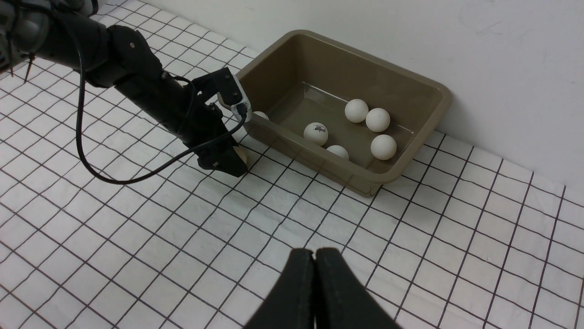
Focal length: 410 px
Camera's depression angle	49°
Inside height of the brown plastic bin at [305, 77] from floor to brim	0.097 m
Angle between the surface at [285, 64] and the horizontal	80°
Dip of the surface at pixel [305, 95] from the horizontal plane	1°
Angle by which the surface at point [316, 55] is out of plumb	4°
